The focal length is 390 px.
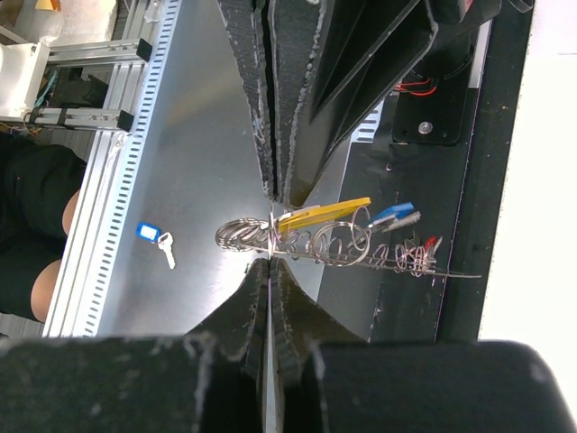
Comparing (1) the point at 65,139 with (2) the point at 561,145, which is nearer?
(2) the point at 561,145

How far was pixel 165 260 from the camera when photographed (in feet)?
1.810

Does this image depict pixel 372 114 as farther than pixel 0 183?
No

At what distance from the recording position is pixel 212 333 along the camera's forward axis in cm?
7.8

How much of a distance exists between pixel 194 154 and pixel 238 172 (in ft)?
0.284

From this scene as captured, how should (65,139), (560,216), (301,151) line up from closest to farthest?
(301,151), (560,216), (65,139)

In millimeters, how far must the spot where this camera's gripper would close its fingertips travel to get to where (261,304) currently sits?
52

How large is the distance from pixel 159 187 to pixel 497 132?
1.475 ft

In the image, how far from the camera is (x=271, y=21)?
0.342 ft

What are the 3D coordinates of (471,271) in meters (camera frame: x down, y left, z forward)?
(0.055, -0.179, 0.387)

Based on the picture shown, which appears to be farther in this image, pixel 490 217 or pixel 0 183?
pixel 0 183

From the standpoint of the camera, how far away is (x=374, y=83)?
0.141m

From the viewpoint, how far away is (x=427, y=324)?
394 millimetres

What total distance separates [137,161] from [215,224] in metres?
0.194

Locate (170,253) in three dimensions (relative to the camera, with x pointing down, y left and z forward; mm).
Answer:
(54, 169, 548)

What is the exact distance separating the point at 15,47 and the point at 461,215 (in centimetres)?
84.1

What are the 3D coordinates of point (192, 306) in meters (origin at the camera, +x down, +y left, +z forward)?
(0.121, 0.130, 0.518)

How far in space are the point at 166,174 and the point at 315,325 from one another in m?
0.541

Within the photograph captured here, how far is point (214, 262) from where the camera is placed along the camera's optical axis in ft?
1.692

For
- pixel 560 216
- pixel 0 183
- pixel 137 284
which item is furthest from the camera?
pixel 0 183

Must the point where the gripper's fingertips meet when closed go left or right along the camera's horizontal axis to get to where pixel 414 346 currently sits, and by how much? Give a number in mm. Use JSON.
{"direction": "right", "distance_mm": 18}

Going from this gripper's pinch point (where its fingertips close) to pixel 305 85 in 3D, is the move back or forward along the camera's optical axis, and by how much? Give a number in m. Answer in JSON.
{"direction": "back", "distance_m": 0.039}

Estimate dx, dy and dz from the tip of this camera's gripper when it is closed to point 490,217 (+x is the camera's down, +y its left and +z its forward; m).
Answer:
(-0.018, -0.206, 0.241)

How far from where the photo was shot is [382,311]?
41.5 cm

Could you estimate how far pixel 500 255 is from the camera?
379 mm

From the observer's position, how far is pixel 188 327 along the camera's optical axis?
0.513 m

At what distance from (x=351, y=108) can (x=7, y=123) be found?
86.5cm
